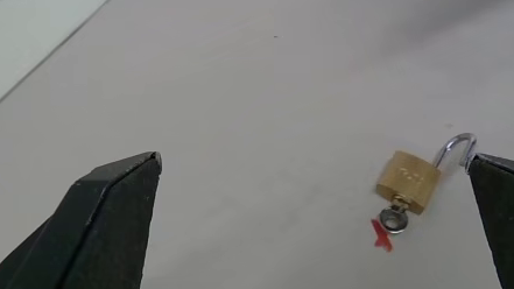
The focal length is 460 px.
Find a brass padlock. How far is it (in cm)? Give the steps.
Pixel: (409, 180)
Endpoints: (400, 152), (435, 187)
Size in pixels = √((435 - 400)² + (187 - 152)²) = 49 px
Physical size ≈ 2.3 cm
Distance from the camera = focal length · physical size / size in pixels = 460 · 2.3 / 49 = 21.6 cm
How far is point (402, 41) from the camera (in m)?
0.277
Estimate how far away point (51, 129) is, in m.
0.239
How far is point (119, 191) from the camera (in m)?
0.078
